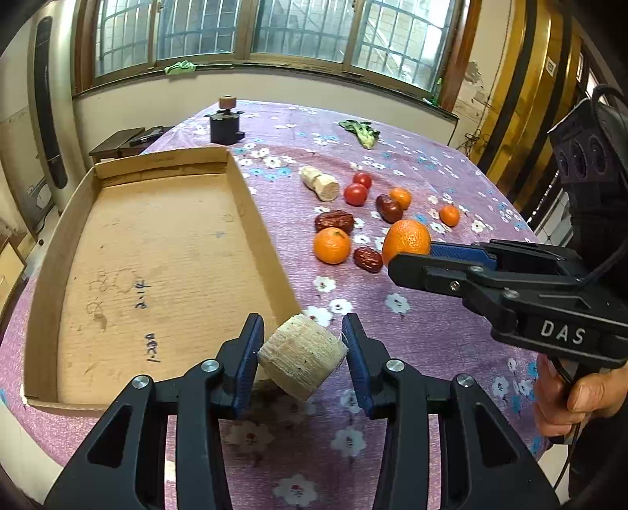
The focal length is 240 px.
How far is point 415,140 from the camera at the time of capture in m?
0.655

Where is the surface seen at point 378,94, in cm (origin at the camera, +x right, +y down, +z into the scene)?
(44.4, -94.4, 112.0)

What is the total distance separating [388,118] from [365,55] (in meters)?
0.479

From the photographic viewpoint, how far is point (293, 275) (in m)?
0.216

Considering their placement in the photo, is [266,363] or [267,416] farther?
[267,416]

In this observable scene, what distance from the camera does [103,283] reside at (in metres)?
0.158

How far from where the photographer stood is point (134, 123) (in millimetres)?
1162

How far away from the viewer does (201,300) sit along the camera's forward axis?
176 mm

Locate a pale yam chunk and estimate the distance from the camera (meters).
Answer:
[302,355], 0.092 meters

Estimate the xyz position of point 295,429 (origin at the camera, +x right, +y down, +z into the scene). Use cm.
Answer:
(-0.4, 10.9, 12.5)

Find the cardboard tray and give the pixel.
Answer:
(59, 243)

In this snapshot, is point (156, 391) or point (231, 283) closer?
point (156, 391)

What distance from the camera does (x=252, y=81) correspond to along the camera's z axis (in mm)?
1079

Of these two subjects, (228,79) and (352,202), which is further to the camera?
(228,79)

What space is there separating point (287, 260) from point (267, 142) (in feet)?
0.983

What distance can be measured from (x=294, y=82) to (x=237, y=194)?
4.033 ft

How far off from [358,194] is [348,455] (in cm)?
28.2

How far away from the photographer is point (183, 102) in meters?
1.127

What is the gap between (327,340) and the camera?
0.098 m
